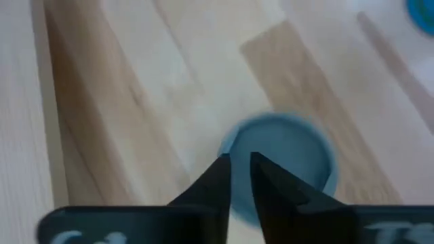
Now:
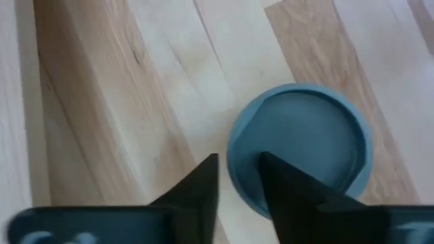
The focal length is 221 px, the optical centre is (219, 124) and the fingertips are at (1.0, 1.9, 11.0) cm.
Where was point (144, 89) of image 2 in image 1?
[143, 126]
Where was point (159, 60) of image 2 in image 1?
[154, 100]
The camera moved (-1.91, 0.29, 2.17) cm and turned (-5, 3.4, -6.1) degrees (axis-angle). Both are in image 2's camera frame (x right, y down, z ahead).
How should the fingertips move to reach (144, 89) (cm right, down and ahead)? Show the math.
Same point in image 1: (143, 126)
Lens distortion: small
Corrected for the turn = (143, 126) rotated by (5, -3.4, 6.1) degrees = (129, 97)
Parallax in x = 129 - 144 = -15 px
Pixels from centre = 129 - 219 = -90 px
Depth = (focal length * move right - pixels from centre * move ahead) / parallax = (221 * (-1.91) - (-90) * 2.17) / (-15) = (-422.11 - (-195.3)) / (-15) = -226.81 / (-15) = 15.1 cm
Right of the camera = (x - centre x) * depth / focal length = (144 - 219) * 15.1 / 221 = -5.1 cm
Down from the camera = (y - centre y) * depth / focal length = (89 - 124) * 15.1 / 221 = -2.4 cm
From the fingertips = (right, down, depth) - fingertips = (-5.1, -2.4, 15.1) - (1.0, 1.9, 11.0) = (-6.1, -4.3, 4.1) cm
Would the fingertips close on that exact spot? no
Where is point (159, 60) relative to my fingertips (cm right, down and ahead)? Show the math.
Same point in image 1: (154, 100)
Lens distortion: small
Corrected for the turn = (154, 100) rotated by (5, -3.4, 6.1) degrees = (142, 72)
Parallax in x = 142 - 159 = -17 px
Pixels from centre = 142 - 219 = -77 px
Depth = (focal length * move right - pixels from centre * move ahead) / parallax = (221 * (-1.91) - (-77) * 2.17) / (-17) = (-422.11 - (-167.09)) / (-17) = -255.02 / (-17) = 15.0 cm
Right of the camera = (x - centre x) * depth / focal length = (159 - 219) * 15.0 / 221 = -4.1 cm
Down from the camera = (y - centre y) * depth / focal length = (60 - 124) * 15.0 / 221 = -4.3 cm
From the fingertips = (right, down, depth) - fingertips = (-4.1, -4.3, 15.0) - (1.0, 1.9, 11.0) = (-5.1, -6.2, 4.0) cm
Would the fingertips close on that exact spot? no
